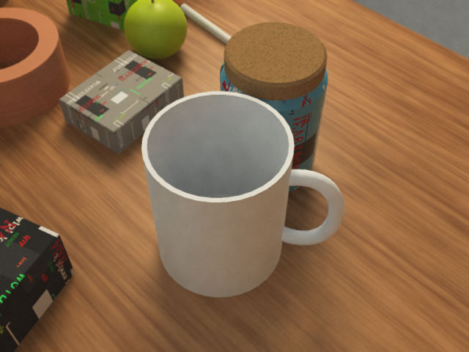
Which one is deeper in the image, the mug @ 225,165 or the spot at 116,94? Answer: spot at 116,94
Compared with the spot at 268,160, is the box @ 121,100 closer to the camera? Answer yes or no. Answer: No.
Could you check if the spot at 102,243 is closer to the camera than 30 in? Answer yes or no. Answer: Yes.
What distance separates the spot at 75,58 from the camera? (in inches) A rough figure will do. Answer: 22
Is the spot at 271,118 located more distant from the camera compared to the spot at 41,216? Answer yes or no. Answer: No.
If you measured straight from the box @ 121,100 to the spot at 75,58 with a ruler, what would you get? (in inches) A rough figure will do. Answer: 4
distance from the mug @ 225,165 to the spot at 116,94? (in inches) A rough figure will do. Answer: 5
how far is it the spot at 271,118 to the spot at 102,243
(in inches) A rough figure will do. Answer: 6
